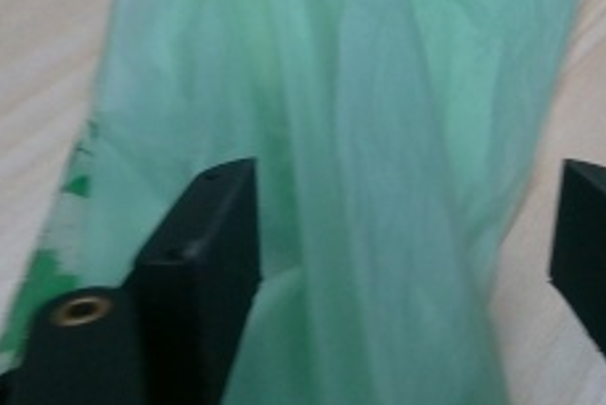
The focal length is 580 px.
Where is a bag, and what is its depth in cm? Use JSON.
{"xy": [366, 109], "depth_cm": 13.8}
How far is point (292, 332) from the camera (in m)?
0.104
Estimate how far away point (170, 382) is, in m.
0.067
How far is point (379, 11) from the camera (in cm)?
15.8
